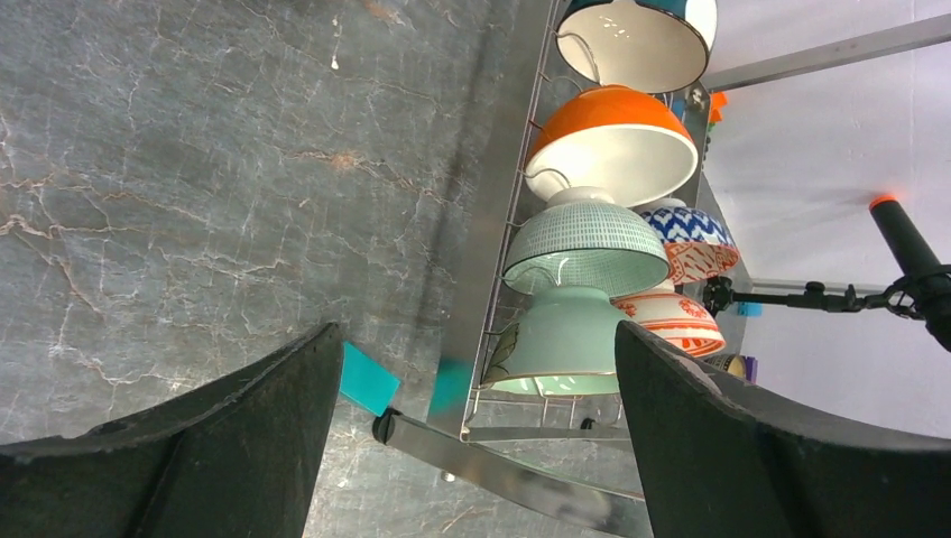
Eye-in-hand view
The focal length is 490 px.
What is the fingertip distance to the orange bowl at (619,122)?

19.8 cm.

